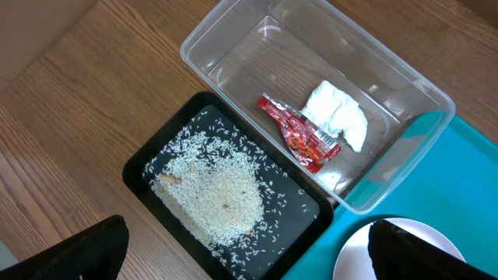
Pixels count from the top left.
Query: If the image were rotated 180 degrees, which side of the rice would the red wrapper be on, right or left?
Result: left
Query: A horizontal line sweeps down the photo from the top edge. Which of the rice or the red wrapper does it touch first?
Result: the red wrapper
Query: After releasing the rice, which way in the camera image should the wrist move to get to the red wrapper, right or left?
Result: right
Query: With a close-up lens at one fixed working distance, which of the white napkin at (331,110) or the rice would take less scanning to image completely?
Result: the white napkin
